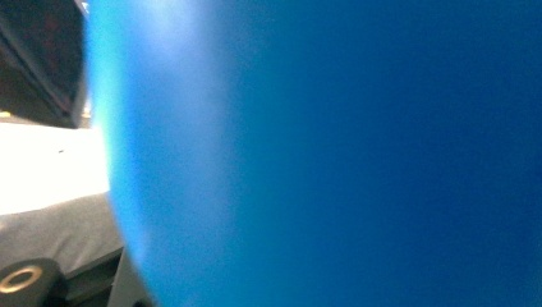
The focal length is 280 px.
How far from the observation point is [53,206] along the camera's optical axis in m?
0.34

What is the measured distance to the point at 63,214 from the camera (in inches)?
13.16

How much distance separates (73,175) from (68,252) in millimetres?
712

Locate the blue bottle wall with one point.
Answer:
(350,154)

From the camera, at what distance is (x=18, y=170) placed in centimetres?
89.5

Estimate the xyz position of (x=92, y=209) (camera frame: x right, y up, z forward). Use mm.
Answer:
(-224, -71, 347)

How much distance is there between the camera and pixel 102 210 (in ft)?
1.15

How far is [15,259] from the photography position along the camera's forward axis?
0.963 ft

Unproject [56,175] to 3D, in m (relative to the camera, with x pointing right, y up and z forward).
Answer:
(-0.689, -0.074, 0.889)

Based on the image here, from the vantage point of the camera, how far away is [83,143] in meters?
0.98

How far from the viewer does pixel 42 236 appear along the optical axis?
0.31 m

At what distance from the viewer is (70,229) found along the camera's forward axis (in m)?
0.33
